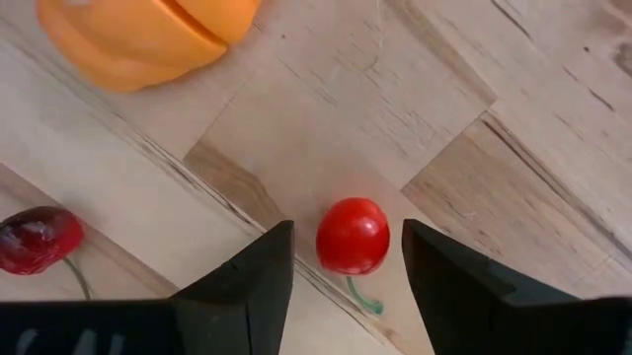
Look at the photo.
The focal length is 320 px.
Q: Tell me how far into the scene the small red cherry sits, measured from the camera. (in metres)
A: Around 0.097 m
